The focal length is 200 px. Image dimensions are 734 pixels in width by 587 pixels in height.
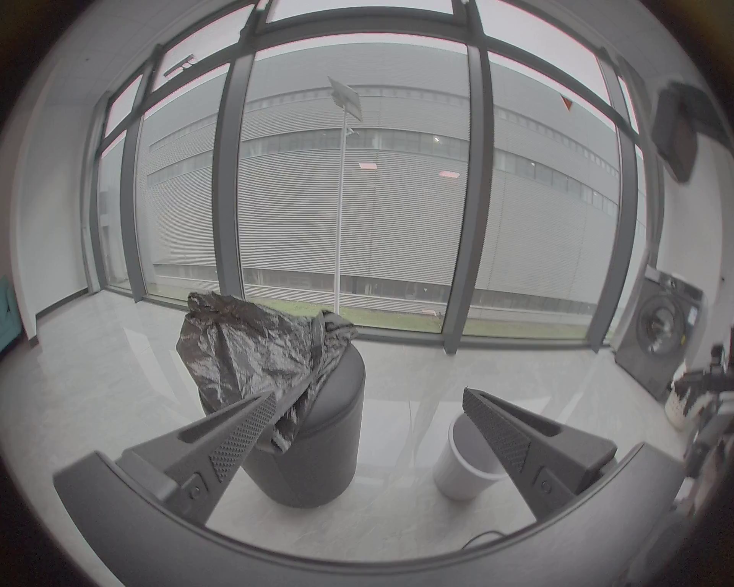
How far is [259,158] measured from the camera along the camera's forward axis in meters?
0.970

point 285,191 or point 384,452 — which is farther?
point 285,191

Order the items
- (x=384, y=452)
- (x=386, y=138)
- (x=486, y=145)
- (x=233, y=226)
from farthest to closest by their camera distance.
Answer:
(x=233, y=226), (x=386, y=138), (x=486, y=145), (x=384, y=452)

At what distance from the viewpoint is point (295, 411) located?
0.814ft

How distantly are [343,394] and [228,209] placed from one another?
127.9cm

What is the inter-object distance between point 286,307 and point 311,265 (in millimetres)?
369

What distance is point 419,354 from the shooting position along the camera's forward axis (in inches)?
43.33

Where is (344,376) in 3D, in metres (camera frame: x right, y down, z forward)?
(-0.040, 0.144, 0.331)

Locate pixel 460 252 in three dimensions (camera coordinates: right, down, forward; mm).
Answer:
(524, -234, 1038)

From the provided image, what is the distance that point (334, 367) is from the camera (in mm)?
337

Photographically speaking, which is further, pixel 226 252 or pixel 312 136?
pixel 226 252

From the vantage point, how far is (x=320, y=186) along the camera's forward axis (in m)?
1.014

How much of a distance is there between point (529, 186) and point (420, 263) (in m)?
0.809

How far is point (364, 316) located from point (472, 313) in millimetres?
708

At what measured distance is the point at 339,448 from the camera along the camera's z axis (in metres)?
0.302

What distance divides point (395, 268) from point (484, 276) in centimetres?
54.4

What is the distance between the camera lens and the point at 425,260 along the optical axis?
1.109 meters

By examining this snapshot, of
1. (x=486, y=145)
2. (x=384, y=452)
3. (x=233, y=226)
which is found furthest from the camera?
(x=233, y=226)

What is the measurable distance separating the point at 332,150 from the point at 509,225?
1078mm

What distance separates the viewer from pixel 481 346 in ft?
3.844

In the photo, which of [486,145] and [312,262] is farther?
[312,262]

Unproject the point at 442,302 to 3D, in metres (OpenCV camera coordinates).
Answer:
(0.470, 0.053, 1.196)

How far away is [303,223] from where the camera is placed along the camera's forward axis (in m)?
1.098
